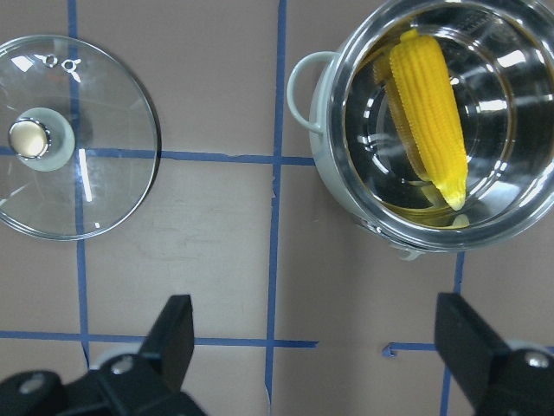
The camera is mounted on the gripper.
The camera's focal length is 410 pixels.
[INFO] fingertips to the corn at pixel (421, 86) along approach axis (metres): 0.253
[INFO] the corn at pixel (421, 86) left-right offset from the fingertips (metres; count right as positive): 0.113
[INFO] wrist image vertical delta from the tool axis to the corn at pixel (421, 86) (metres; positive means up): 0.103
